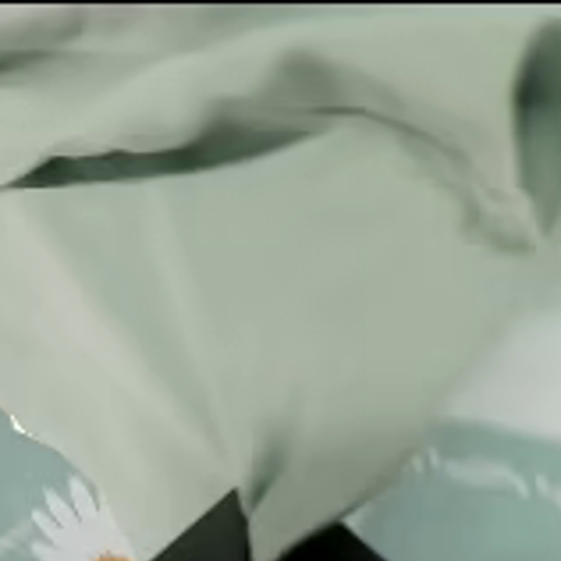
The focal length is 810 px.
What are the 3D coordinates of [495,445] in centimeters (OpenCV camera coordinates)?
(6.7, 5.2, 25.3)

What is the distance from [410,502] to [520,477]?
0.131 ft

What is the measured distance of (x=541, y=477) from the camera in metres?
0.25

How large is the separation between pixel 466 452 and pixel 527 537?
36 millimetres

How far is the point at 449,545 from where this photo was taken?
10.89 inches

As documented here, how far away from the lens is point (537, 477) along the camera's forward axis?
0.830 feet

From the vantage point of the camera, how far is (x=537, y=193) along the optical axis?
22.0cm

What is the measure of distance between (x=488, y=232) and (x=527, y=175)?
19 millimetres

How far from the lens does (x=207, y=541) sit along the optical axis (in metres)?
0.15

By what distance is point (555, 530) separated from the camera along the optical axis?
0.849 feet

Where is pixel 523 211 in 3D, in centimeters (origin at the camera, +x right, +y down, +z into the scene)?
(6.5, -1.8, 22.4)

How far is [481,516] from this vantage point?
0.27 meters

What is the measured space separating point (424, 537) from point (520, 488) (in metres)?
0.04

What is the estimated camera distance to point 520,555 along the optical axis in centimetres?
26.6

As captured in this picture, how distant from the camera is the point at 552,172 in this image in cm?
21.7

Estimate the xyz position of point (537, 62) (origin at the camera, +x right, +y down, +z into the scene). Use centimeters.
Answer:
(6.4, -5.4, 20.9)
